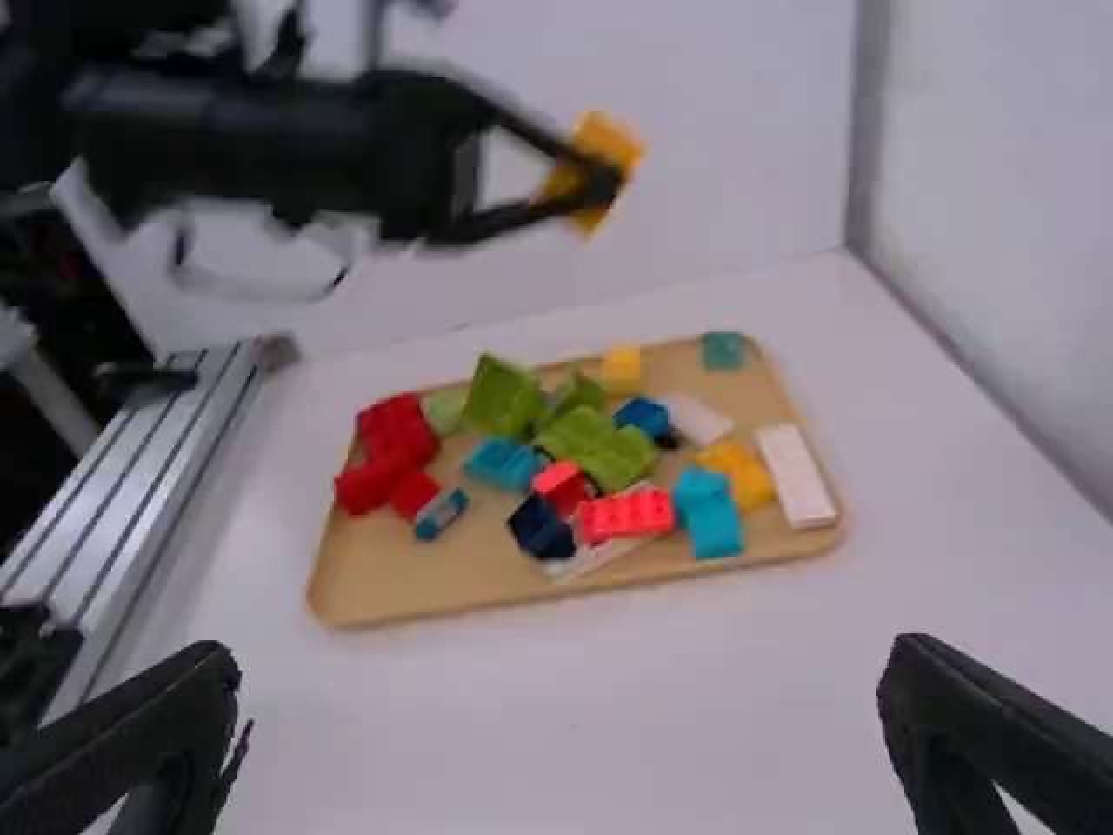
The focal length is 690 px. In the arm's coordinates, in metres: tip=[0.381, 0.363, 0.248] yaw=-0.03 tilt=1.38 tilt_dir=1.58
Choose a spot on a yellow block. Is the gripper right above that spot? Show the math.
Yellow block: pixel (752, 486)
Going straight down, the gripper lands: below the image
Error right in the image ≈ 0.088 m
Error up in the image ≈ 0.303 m
Image right, in the arm's axes = (cos(yaw), sin(yaw)) = (cos(-0.03), sin(-0.03)) = (1.000, -0.030)
Image up, in the arm's axes = (-sin(yaw), cos(yaw)) = (0.030, 1.000)
Move = error right × image right + error up × image up = 0.088 × (1.000, -0.030) + 0.303 × (0.030, 1.000) = (0.097, 0.300) m
New position = tip + move = (0.381, 0.363) + (0.097, 0.300) = (0.478, 0.663) m
Length of the move = √(0.097² + 0.300²) = 0.315 m
Lined up (within 0.02 m)? 0.315 ≥ 0.02, so no
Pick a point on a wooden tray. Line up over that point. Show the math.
Wooden tray: pixel (373, 578)
Going straight down, the gripper lands: below the image
Error right in the image ≈ -0.191 m
Error up in the image ≈ 0.276 m
Image right, in the arm's axes = (cos(yaw), sin(yaw)) = (cos(-0.03), sin(-0.03)) = (1.000, -0.030)
Image up, in the arm's axes = (-sin(yaw), cos(yaw)) = (0.030, 1.000)
Move = error right × image right + error up × image up = -0.191 × (1.000, -0.030) + 0.276 × (0.030, 1.000) = (-0.183, 0.282) m
New position = tip + move = (0.381, 0.363) + (-0.183, 0.282) = (0.198, 0.645) m
Length of the move = √((-0.183)² + 0.282²) = 0.336 m
Lined up to begin with (within 0.02 m)? 0.336 ≥ 0.02, so no
